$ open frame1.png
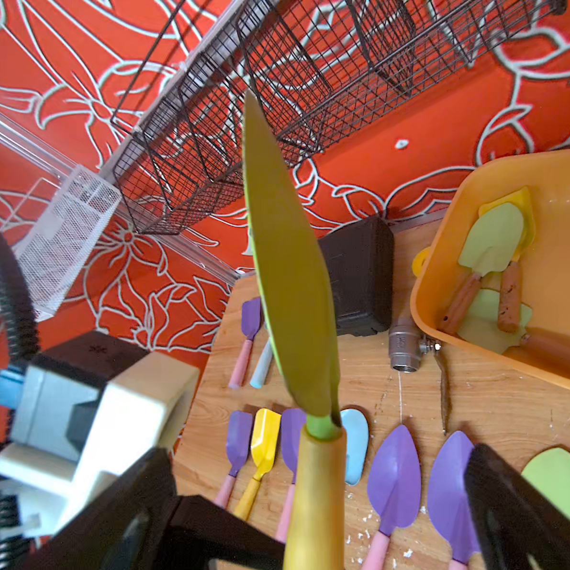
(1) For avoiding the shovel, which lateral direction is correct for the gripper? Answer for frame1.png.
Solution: left
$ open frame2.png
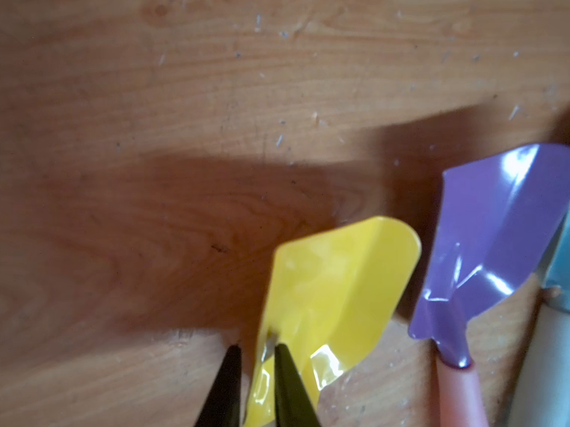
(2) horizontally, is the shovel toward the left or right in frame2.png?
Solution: right
